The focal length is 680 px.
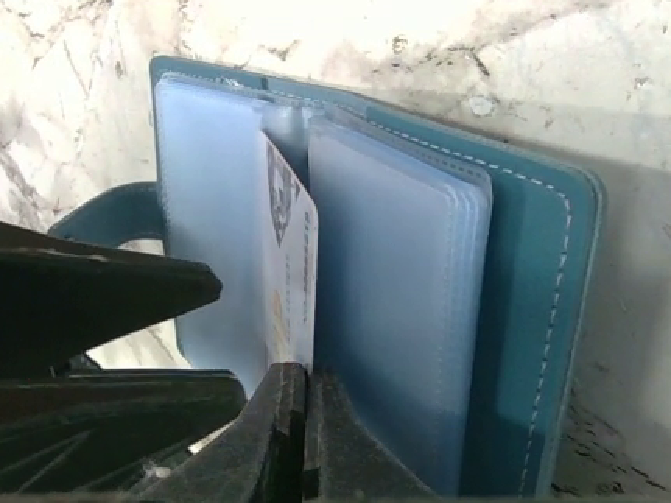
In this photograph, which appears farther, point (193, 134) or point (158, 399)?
point (193, 134)

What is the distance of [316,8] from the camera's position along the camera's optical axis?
0.507 feet

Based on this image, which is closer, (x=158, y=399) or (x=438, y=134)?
(x=438, y=134)

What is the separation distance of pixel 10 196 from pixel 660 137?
1.220 feet

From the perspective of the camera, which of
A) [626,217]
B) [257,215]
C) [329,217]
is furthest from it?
[257,215]

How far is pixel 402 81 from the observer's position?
0.139 metres

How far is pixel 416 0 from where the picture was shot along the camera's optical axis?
132 mm

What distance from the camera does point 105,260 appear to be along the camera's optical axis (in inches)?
6.76

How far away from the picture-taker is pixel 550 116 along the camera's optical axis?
0.378 ft

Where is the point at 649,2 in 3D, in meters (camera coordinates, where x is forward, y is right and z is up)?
(0.099, 0.045, 0.036)

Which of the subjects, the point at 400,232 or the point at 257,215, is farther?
the point at 257,215

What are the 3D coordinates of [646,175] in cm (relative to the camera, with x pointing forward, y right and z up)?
(10.4, 4.8, 1.2)

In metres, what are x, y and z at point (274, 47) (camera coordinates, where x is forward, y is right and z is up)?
(0.169, -0.015, 0.050)

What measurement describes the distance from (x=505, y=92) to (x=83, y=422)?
0.356ft

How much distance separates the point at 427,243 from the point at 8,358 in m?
0.130

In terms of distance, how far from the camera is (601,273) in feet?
0.373

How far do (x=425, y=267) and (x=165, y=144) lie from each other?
0.119 metres

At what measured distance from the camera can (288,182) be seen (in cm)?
14.2

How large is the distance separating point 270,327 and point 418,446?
6.2 cm

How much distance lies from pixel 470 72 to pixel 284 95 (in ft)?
0.170

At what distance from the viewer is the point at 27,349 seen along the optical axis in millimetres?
181

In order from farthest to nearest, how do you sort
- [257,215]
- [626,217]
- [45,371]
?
[45,371] → [257,215] → [626,217]

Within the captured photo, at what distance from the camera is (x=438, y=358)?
112 millimetres
